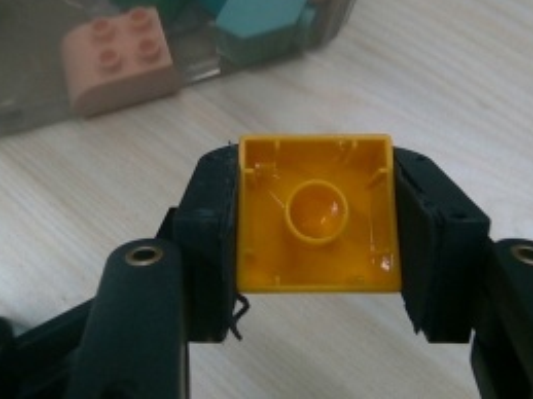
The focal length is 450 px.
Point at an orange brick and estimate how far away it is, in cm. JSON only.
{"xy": [120, 73], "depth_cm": 17.8}
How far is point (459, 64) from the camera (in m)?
0.22
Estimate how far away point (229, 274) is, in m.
0.08
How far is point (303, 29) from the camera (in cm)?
19.9
